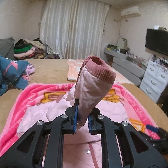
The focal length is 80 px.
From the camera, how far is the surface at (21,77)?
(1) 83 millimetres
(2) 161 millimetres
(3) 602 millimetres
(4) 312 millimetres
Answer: (3) 602 millimetres
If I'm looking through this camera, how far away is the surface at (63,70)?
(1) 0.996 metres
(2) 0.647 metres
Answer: (1) 0.996 metres
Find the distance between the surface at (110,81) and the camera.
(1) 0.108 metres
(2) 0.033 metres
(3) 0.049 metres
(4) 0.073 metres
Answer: (4) 0.073 metres
